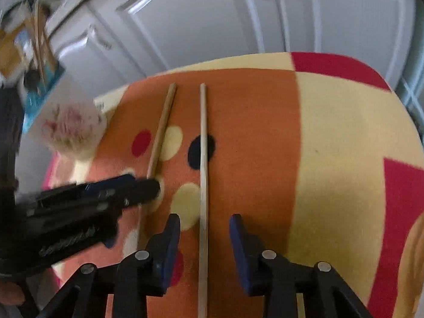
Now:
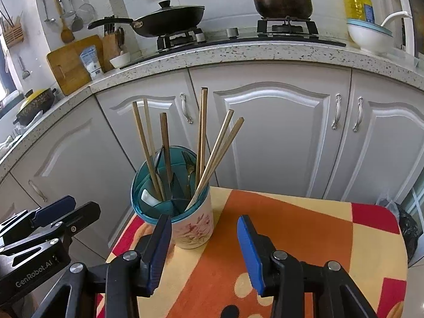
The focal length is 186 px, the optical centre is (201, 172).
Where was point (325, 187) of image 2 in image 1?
hidden
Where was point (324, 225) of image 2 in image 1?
[242, 79]
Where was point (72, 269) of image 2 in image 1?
on the gripper
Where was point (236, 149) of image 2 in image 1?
[162, 55]
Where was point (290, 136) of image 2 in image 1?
[214, 20]
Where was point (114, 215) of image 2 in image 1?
hidden
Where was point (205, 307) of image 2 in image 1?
hidden
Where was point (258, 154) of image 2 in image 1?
[188, 52]
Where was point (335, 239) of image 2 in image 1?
[264, 94]
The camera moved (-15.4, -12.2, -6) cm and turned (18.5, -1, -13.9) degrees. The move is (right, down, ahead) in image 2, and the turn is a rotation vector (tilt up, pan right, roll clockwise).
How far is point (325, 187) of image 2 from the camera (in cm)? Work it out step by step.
Match in image 1: hidden, so can't triangulate
Depth: about 58.2 cm
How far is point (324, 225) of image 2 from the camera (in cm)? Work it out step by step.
Match in image 1: (242, 79)
Lens distortion: too large to triangulate
Depth: about 27.4 cm
